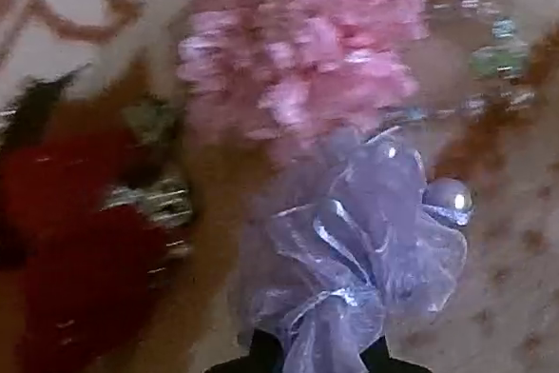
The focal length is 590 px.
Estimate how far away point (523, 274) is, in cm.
14.7
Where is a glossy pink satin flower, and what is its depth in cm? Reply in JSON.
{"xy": [291, 49], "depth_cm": 18.4}
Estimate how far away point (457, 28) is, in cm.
20.3
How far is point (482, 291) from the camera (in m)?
0.15
